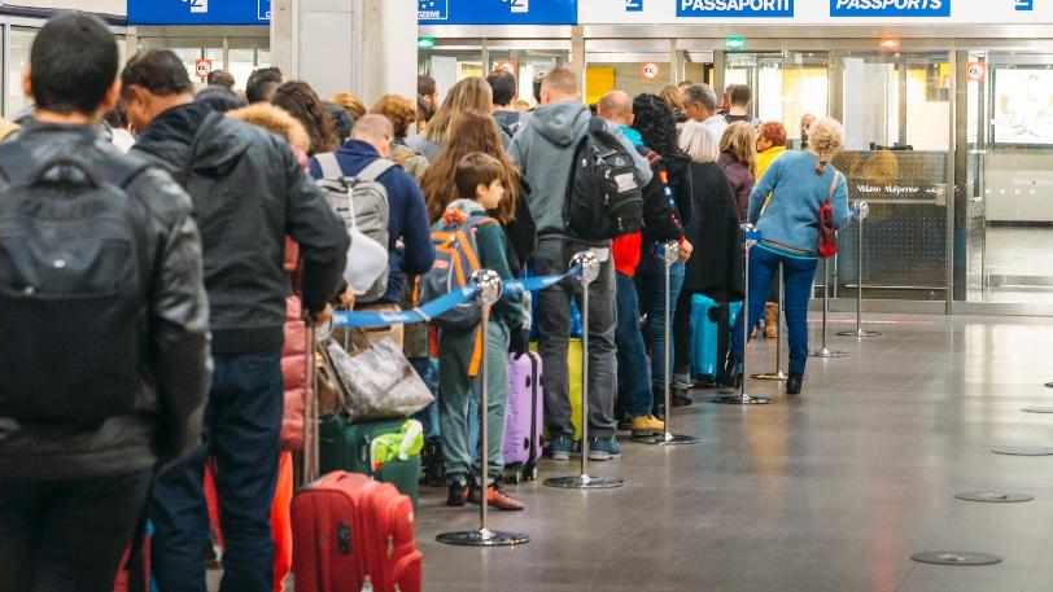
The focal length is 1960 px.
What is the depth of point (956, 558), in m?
7.184
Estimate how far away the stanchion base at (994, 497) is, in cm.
856.2
